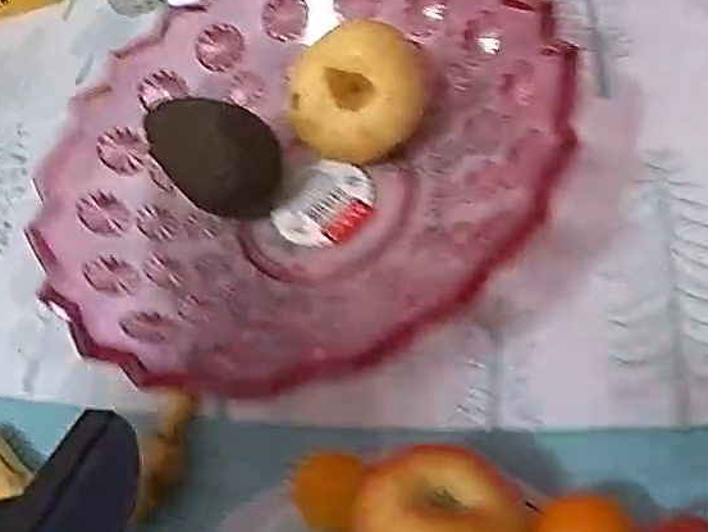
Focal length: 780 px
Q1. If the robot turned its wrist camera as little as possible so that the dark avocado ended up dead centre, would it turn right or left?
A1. Left

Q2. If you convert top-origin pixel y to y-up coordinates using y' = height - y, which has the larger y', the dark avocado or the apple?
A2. The dark avocado

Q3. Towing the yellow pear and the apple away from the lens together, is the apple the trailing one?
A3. Yes

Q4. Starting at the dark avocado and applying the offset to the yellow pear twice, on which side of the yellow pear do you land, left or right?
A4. Right

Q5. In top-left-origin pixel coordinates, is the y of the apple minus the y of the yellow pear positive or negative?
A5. Positive

